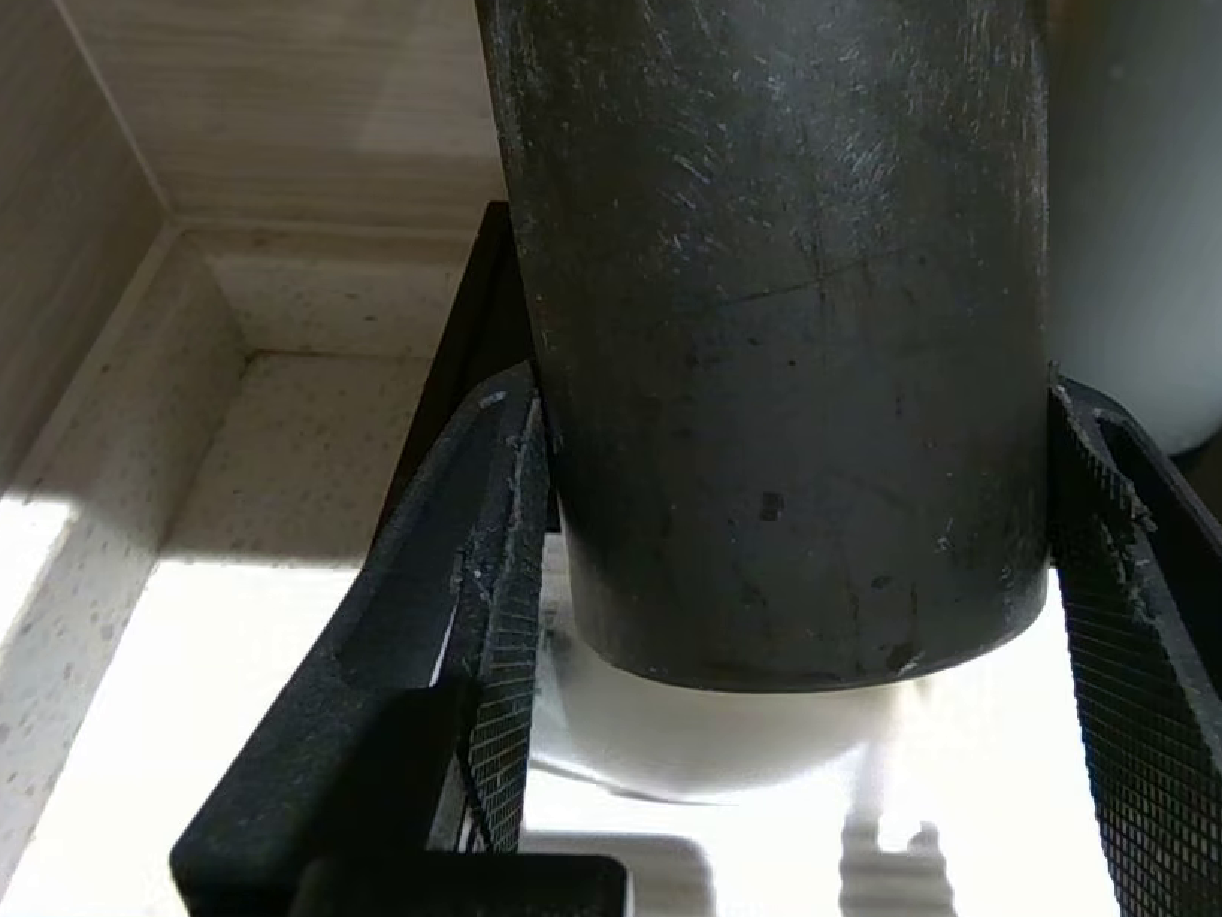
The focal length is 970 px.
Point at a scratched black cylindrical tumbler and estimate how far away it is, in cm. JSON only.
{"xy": [785, 275], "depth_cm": 8.7}
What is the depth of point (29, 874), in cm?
22.3
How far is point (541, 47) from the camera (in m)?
0.088
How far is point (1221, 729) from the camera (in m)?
0.076
